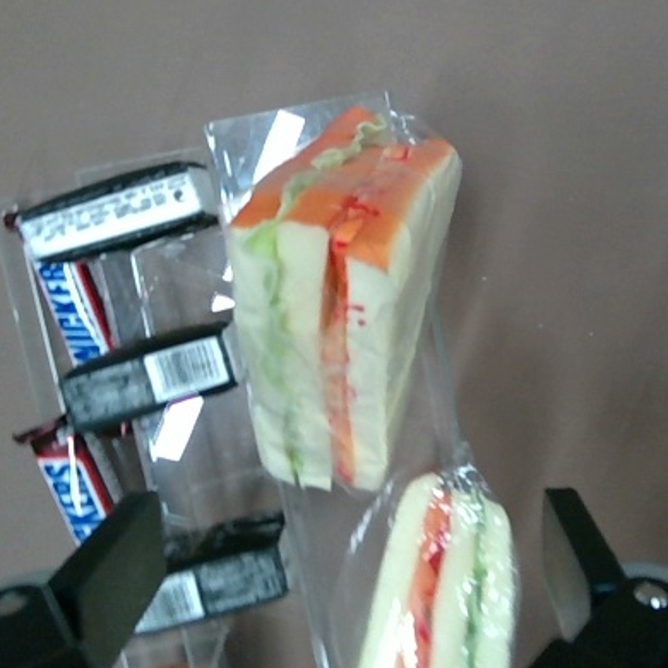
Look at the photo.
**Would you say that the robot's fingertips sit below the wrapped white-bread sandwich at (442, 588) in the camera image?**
No.

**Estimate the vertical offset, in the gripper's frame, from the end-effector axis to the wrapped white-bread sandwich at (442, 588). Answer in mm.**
Nudge it 75 mm down.

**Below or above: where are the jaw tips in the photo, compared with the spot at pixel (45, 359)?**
The jaw tips appear below the spot at pixel (45, 359) in the photo.

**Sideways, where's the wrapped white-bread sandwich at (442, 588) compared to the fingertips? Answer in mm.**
It's 25 mm right.

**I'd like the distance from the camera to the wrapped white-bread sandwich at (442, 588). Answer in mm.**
The depth is 242 mm.

